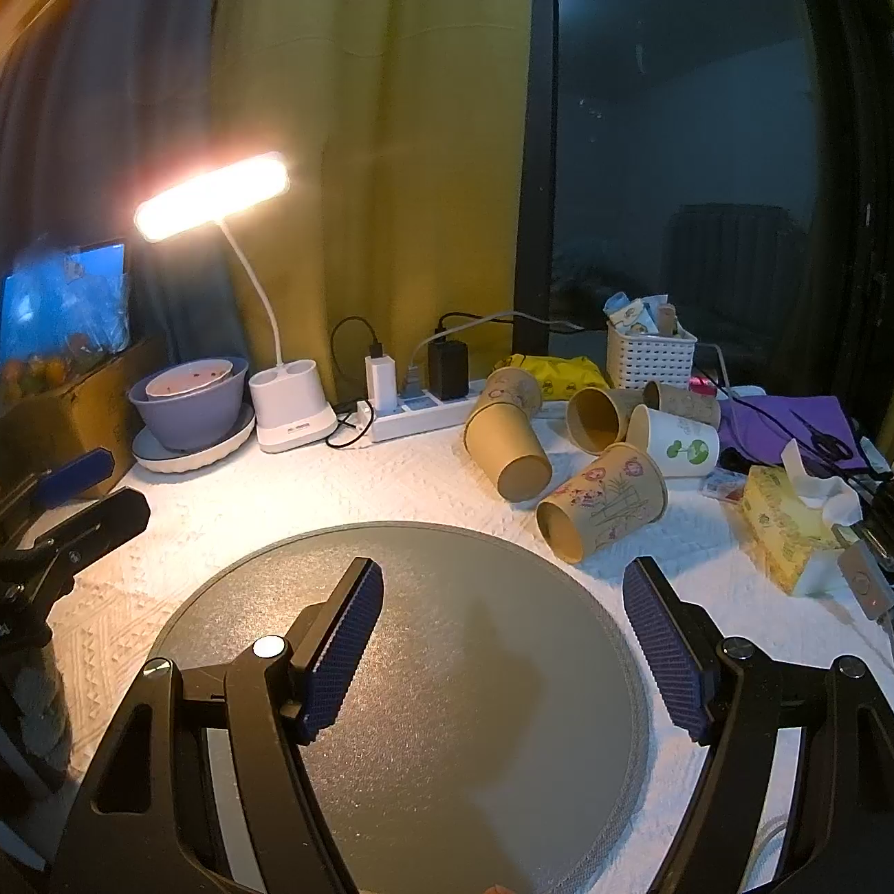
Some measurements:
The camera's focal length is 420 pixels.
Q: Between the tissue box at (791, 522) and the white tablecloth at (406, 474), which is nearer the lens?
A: The tissue box, it seems.
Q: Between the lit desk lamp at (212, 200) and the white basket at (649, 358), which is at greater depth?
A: I think the white basket.
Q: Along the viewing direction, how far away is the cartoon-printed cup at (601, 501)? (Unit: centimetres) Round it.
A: It's 29 cm away.
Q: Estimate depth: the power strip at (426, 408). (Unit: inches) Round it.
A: The camera is 20 in from the power strip at (426, 408).
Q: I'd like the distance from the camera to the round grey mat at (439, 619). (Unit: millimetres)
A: 258 mm from the camera.
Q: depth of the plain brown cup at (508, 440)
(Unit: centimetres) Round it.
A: I'd say 37 cm.
